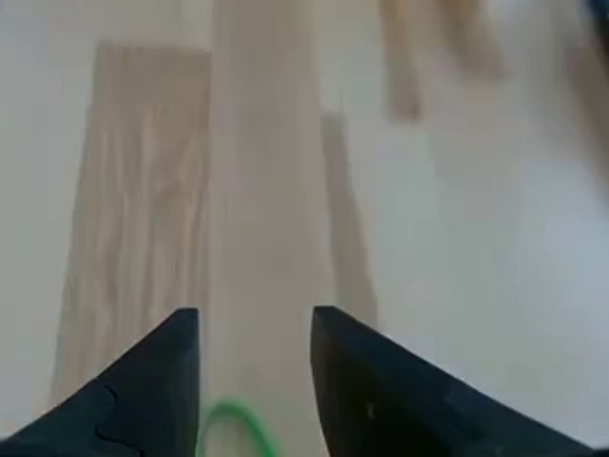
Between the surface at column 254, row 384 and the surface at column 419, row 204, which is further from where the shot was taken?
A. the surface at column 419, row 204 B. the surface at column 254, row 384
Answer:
A.
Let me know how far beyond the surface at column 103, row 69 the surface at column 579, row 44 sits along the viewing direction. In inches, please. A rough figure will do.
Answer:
3 inches
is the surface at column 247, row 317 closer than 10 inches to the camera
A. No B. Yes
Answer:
B.
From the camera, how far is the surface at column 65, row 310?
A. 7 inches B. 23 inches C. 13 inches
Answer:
A.
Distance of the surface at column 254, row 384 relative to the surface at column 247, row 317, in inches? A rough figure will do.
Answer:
1 inch
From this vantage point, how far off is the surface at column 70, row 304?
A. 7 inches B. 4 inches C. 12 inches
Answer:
A.
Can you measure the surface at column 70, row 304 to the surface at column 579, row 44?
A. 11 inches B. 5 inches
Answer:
A.
